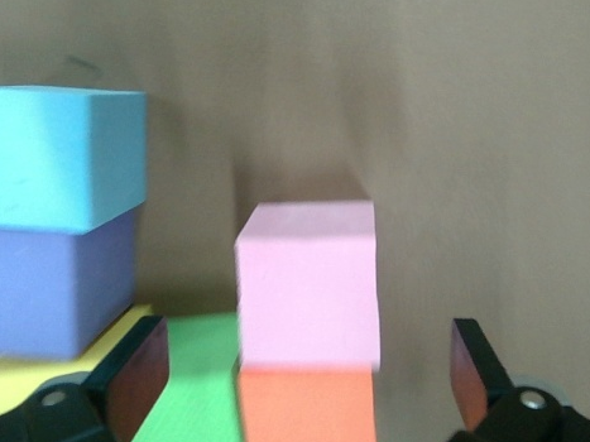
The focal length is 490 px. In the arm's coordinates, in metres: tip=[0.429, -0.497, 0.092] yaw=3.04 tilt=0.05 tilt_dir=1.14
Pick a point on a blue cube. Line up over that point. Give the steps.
Blue cube: at (44, 158)
Where the gripper would land: (317, 294)
Offset right in the image ≈ -0.109 m
Offset up in the image ≈ 0.059 m
Image right, in the arm's axes = (cos(yaw), sin(yaw)) = (cos(3.04), sin(3.04)) = (-0.995, 0.101)
Image up, in the arm's axes = (-sin(yaw), cos(yaw)) = (-0.101, -0.995)
Move = offset right · image right + offset up · image up = -0.109 · (-0.995, 0.101) + 0.059 · (-0.101, -0.995) = (0.102, -0.070) m
Goal = tip + move = (0.429, -0.497) + (0.102, -0.070) = (0.531, -0.567) m
Distance to move = √(0.102² + (-0.070)²) = 0.124 m
Lined up before the move (within 0.02 m)? 0.124 ≥ 0.02, so no
